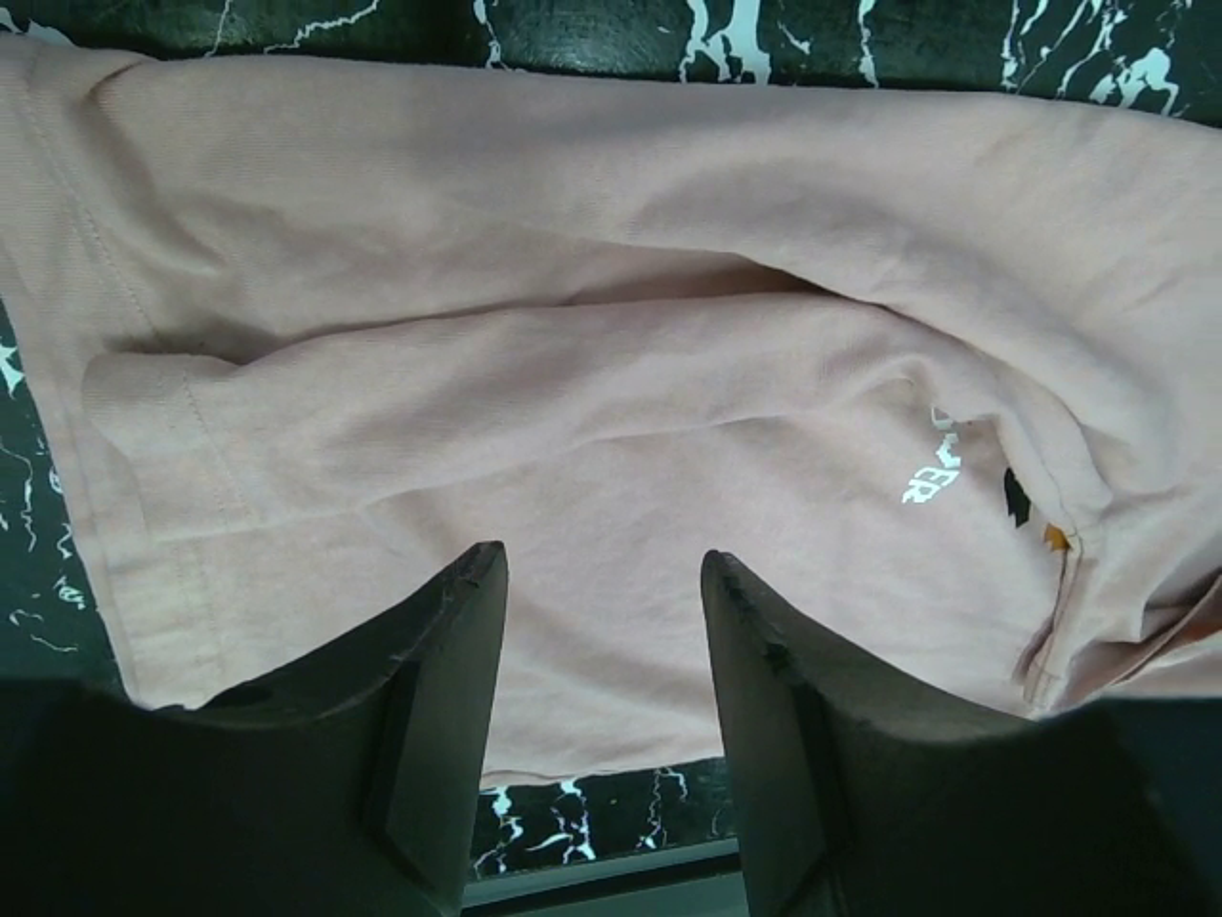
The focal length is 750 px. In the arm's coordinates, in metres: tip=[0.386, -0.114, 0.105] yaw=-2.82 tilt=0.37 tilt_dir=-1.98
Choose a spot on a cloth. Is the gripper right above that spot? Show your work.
Cloth: pixel (358, 323)
Where the gripper would land: (543, 398)
Error right in the image ≈ -0.046 m
Error up in the image ≈ 0.022 m
Image right, in the arm's axes = (cos(yaw), sin(yaw)) = (cos(-2.82), sin(-2.82)) = (-0.949, -0.316)
Image up, in the arm's axes = (-sin(yaw), cos(yaw)) = (0.316, -0.949)
Move = error right · image right + error up · image up = -0.046 · (-0.949, -0.316) + 0.022 · (0.316, -0.949) = (0.051, -0.006) m
New position = tip + move = (0.386, -0.114) + (0.051, -0.006) = (0.437, -0.120) m
Length of the move = √(0.051² + (-0.006)²) = 0.051 m
Lined up (within 0.02 m)? 0.051 ≥ 0.02, so no
